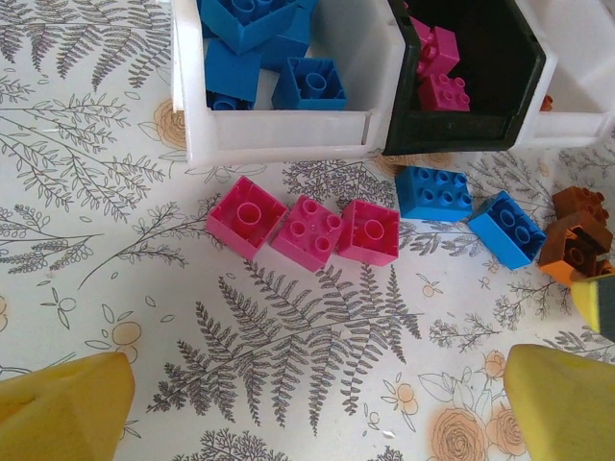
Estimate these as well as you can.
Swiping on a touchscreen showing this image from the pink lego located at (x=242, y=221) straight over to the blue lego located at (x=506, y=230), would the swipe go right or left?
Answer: right
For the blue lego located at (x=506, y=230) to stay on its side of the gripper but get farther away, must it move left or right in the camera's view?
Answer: right
